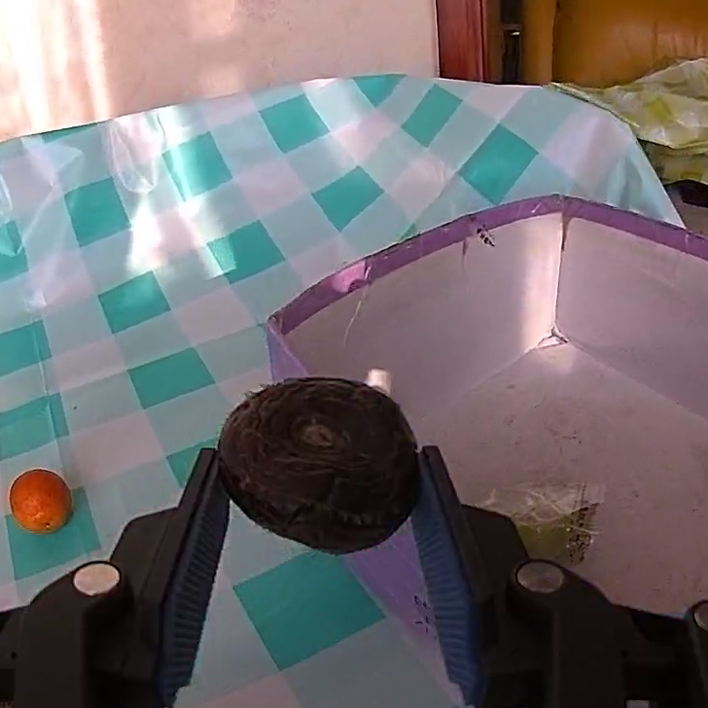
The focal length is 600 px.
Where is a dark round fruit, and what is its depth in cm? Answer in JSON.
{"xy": [316, 458], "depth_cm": 10.7}
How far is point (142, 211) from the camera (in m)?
0.56
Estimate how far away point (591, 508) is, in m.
0.24
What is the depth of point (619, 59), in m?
1.16
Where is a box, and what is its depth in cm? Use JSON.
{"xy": [548, 339], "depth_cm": 42.5}
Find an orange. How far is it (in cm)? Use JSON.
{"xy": [41, 497], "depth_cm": 29.7}
